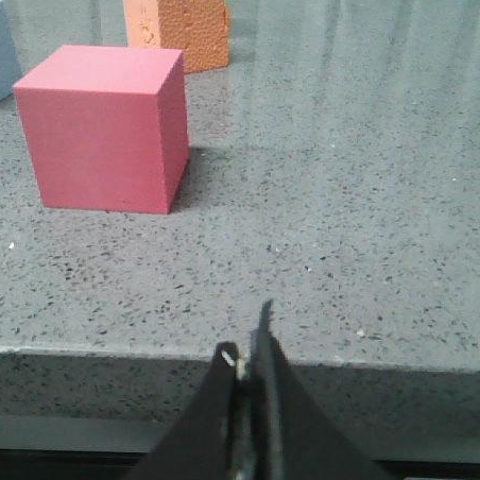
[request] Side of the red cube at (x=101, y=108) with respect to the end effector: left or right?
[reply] Left
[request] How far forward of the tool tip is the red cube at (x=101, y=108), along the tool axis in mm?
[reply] 128 millimeters
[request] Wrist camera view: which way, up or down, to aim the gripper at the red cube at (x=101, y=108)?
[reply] Up
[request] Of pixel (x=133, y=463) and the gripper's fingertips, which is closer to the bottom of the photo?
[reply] Pixel (x=133, y=463)
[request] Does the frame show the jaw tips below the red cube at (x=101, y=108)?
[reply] Yes
